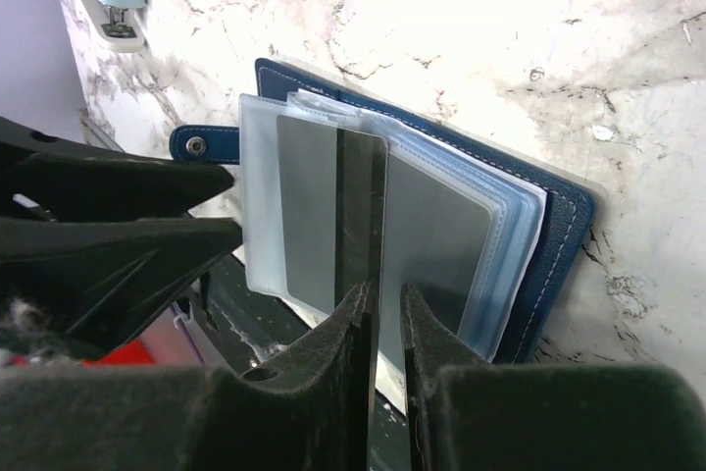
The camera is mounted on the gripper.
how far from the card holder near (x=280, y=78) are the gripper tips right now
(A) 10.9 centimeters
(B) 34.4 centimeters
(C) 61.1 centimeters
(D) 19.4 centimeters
A
